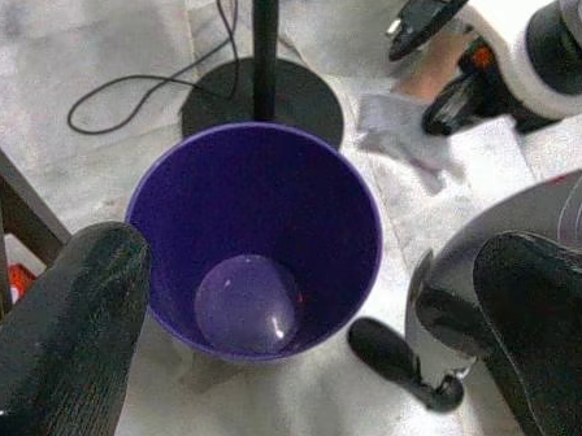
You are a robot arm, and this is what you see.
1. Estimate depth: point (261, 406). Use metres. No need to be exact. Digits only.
0.77
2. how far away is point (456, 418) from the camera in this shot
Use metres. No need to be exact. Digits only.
0.78
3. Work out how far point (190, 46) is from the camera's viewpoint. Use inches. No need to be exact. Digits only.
41
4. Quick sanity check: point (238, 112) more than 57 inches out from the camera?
No
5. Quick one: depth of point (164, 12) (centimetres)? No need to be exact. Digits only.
107
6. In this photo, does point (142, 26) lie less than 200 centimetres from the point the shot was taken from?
Yes
